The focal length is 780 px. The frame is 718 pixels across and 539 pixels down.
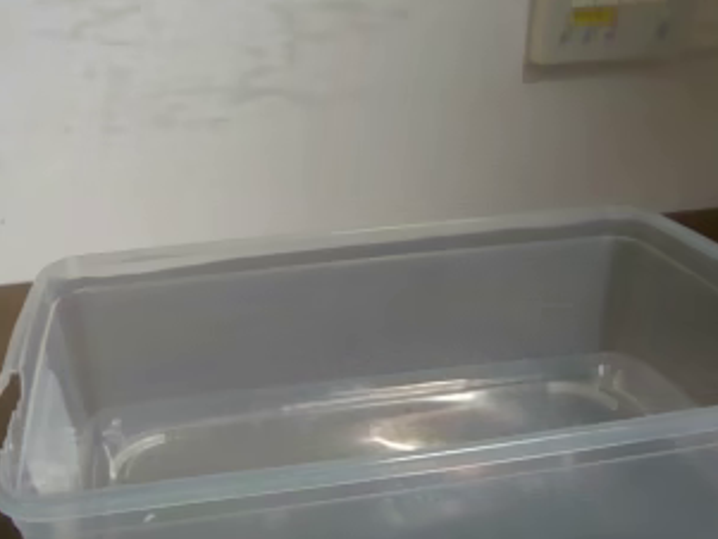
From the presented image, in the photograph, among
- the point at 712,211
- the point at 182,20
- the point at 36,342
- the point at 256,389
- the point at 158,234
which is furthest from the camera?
the point at 712,211

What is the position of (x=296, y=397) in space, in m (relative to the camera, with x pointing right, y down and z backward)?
(-0.035, 0.071, -0.427)

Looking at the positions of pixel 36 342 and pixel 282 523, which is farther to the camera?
pixel 36 342

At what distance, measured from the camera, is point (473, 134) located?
65.1cm

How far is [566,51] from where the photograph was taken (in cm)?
64.1

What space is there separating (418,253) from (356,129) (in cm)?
23.4

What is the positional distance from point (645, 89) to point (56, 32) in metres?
0.473

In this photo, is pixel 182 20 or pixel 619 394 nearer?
pixel 619 394

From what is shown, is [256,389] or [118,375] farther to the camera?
[256,389]

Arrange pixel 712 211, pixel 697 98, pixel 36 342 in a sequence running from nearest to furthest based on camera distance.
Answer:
pixel 36 342 < pixel 697 98 < pixel 712 211

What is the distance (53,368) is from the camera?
0.315 metres

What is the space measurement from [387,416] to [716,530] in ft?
0.590

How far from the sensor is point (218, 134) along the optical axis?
1.930ft

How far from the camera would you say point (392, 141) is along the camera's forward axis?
63.2 cm

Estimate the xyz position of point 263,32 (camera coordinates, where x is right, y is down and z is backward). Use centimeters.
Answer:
(-7.0, -17.1, -56.8)

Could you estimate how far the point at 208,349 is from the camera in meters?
0.398

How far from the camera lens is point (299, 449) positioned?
399 millimetres

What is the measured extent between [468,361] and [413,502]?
21.3cm

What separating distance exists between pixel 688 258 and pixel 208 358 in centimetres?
24.3

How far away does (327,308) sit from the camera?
1.339ft

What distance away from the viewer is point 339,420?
421mm

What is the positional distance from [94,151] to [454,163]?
0.946 feet

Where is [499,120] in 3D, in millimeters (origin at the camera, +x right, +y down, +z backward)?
(112, -120, -652)
